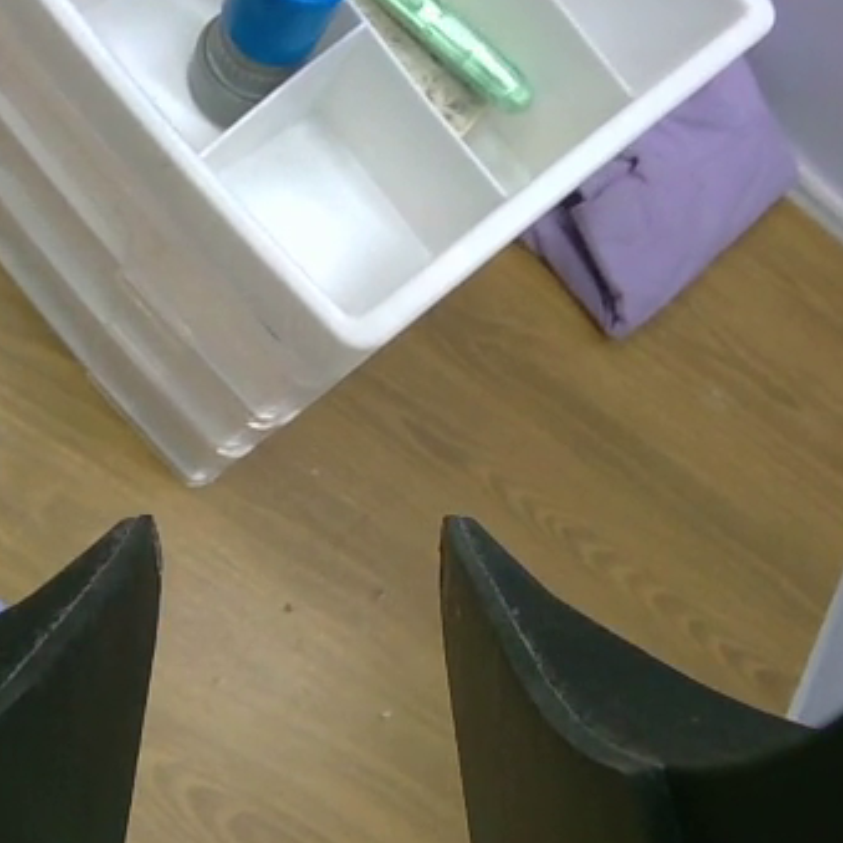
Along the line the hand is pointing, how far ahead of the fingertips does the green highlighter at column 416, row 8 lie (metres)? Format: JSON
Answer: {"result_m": 0.201}
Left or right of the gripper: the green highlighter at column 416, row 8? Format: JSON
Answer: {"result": "right"}
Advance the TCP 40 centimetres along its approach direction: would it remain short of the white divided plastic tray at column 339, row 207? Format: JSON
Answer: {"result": false}
